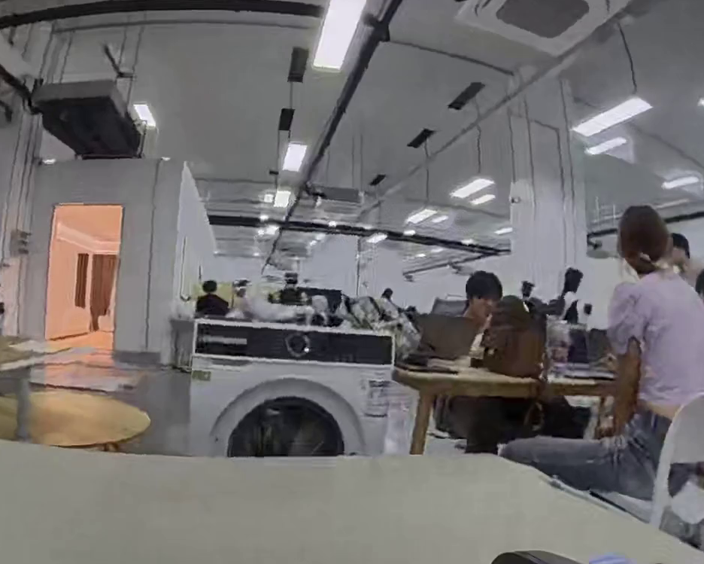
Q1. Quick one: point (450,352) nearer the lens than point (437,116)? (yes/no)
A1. yes

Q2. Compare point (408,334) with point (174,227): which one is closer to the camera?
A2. The nearer one is point (408,334).

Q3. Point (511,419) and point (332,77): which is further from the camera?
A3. It's point (332,77).

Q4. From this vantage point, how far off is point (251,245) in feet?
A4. Looks like 24.8ft.

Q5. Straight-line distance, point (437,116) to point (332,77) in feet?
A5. Around 7.9ft.

